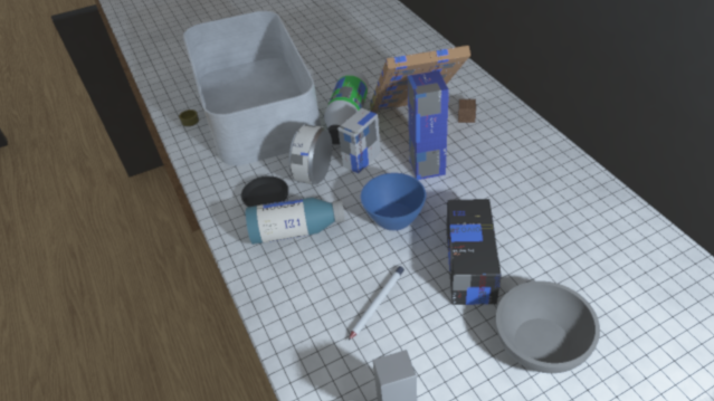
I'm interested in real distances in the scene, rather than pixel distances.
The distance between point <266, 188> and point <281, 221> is 12 cm.
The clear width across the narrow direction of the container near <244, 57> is 16 cm.
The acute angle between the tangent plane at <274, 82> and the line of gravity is 90°.
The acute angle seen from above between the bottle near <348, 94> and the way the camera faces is 16°.
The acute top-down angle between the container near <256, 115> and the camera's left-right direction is 71°.
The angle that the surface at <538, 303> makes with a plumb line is 33°.
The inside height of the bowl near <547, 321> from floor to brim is 4 cm.
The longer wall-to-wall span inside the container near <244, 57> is 28 cm.
